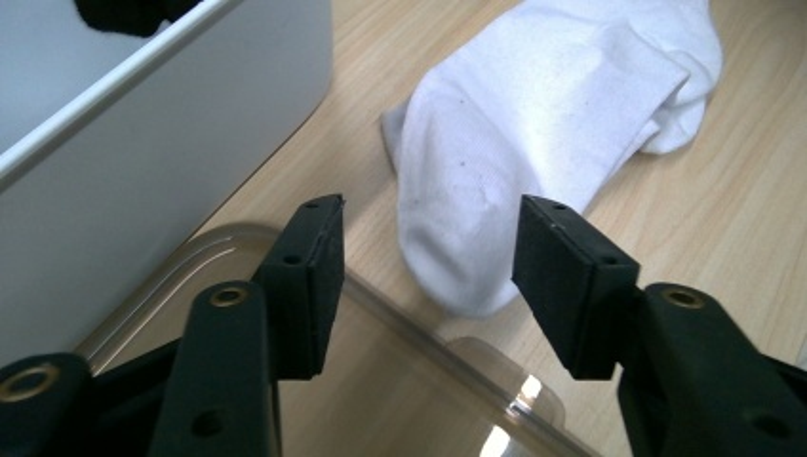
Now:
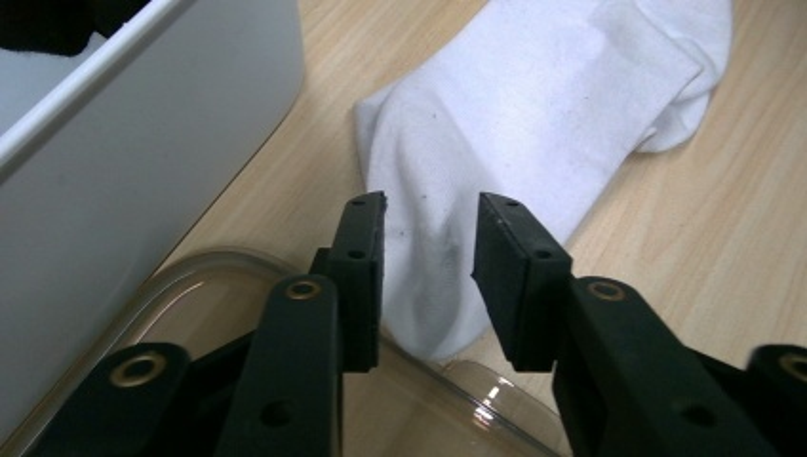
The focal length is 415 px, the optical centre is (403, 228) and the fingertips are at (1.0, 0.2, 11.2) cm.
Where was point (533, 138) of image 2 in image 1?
[540, 137]
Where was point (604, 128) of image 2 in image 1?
[602, 128]
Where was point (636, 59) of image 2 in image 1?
[629, 69]
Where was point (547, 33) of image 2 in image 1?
[552, 47]
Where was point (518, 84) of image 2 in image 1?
[526, 89]
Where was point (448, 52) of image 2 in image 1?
[468, 51]
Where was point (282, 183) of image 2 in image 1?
[307, 170]
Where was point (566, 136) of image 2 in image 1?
[568, 135]
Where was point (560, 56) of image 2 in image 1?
[563, 67]
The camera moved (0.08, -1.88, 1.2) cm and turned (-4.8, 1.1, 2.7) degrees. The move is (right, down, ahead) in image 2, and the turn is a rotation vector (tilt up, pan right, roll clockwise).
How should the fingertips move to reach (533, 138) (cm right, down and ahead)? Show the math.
In image 1: (540, 137)
Lens distortion: small
With the camera's turn undone = (540, 137) rotated by (4.8, -1.1, -2.7) degrees = (529, 94)
Parallax in y = 94 - 138 = -44 px
Pixels from centre = 94 - 228 = -134 px
Depth = (focal length × move down - pixels from centre × move ahead) / parallax = (415 × (-1.88) - (-134) × 1.2) / (-44) = (-780.2 - (-160.8)) / (-44) = -619.4 / (-44) = 14.1 cm
Right of the camera = (x - centre x) × depth / focal length = (533 - 403) × 14.1 / 415 = 4.4 cm
Down from the camera = (y - centre y) × depth / focal length = (138 - 228) × 14.1 / 415 = -3.1 cm
Offset = (right, down, depth) - fingertips = (4.4, -3.1, 14.1) - (1.0, 0.2, 11.2) = (3.4, -3.3, 2.9) cm
Would closing now pinch that exact spot? no
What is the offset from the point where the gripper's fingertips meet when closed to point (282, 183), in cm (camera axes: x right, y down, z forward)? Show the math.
In image 1: (307, 170)
Lens distortion: small
With the camera's turn undone = (307, 170) rotated by (4.8, -1.1, -2.7) degrees = (294, 139)
Parallax in y = 139 - 183 = -44 px
Pixels from centre = 139 - 228 = -89 px
Depth = (focal length × move down - pixels from centre × move ahead) / parallax = (415 × (-1.88) - (-89) × 1.2) / (-44) = (-780.2 - (-106.8)) / (-44) = -673.4 / (-44) = 15.3 cm
Right of the camera = (x - centre x) × depth / focal length = (282 - 403) × 15.3 / 415 = -4.5 cm
Down from the camera = (y - centre y) × depth / focal length = (183 - 228) × 15.3 / 415 = -1.7 cm
Offset = (right, down, depth) - fingertips = (-4.5, -1.7, 15.3) - (1.0, 0.2, 11.2) = (-5.5, -1.9, 4.1) cm
Would closing now pinch that exact spot? no
